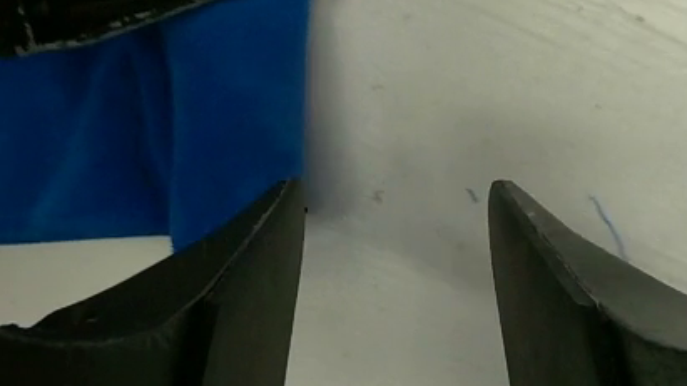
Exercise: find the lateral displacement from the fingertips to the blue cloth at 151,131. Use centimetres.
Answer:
left: 7.9
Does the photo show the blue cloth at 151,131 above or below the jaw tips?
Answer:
above
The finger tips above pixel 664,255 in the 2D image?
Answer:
yes
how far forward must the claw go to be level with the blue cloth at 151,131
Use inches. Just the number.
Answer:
2.0
